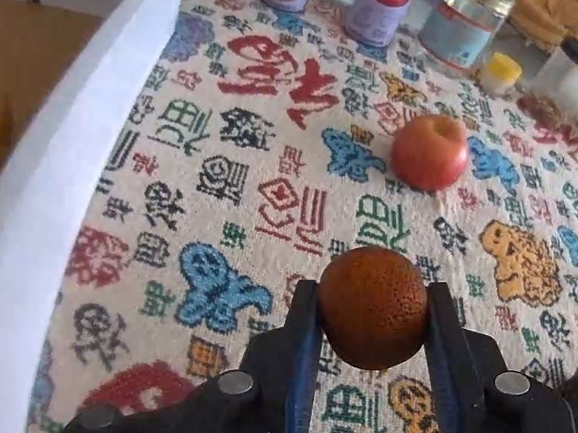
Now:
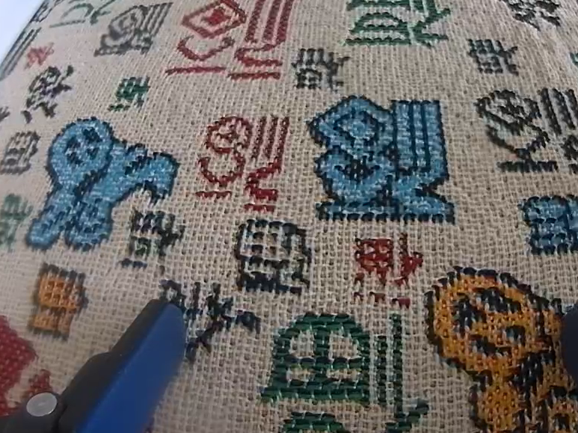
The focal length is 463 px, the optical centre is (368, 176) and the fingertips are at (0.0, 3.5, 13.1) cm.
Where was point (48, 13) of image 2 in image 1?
[142, 118]
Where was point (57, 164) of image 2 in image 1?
[189, 271]
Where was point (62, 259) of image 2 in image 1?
[206, 335]
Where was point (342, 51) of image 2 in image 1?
[353, 247]
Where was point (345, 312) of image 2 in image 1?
[356, 386]
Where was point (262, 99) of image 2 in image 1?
[314, 269]
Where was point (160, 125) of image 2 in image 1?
[258, 267]
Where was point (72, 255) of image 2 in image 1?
[213, 334]
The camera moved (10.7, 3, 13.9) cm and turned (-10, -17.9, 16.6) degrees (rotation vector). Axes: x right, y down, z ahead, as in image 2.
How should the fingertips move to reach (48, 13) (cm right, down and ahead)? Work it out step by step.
In image 1: (142, 118)
Lens distortion: too large to triangulate
Depth ≈ 21.1 cm
Right of the camera ≈ -18.8 cm
Down from the camera ≈ -9.6 cm
From the fingertips = (right, down, depth) - fingertips = (-18.8, -9.6, 21.1) - (0.0, 3.5, 13.1) = (-18.8, -13.1, 8.0) cm
Between the fingers? no
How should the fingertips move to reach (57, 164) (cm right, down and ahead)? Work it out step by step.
In image 1: (189, 271)
Lens distortion: too large to triangulate
Depth ≈ 14.4 cm
Right of the camera ≈ -11.6 cm
Down from the camera ≈ -0.4 cm
From the fingertips = (right, down, depth) - fingertips = (-11.6, -0.4, 14.4) - (0.0, 3.5, 13.1) = (-11.6, -3.9, 1.3) cm
Between the fingers? no
